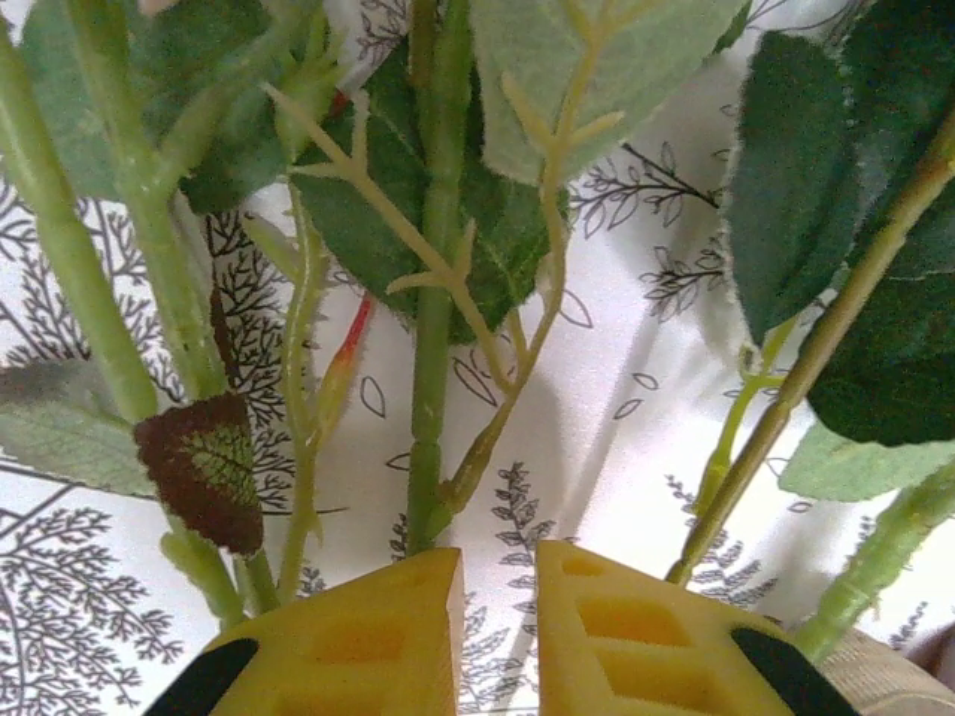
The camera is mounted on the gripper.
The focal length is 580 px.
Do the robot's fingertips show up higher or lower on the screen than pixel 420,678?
The robot's fingertips are higher in the frame.
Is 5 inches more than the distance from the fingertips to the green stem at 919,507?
Yes
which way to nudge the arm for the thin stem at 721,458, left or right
Should be right.
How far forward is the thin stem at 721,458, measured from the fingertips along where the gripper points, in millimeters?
About 13 millimeters.
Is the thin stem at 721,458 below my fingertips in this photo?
No.
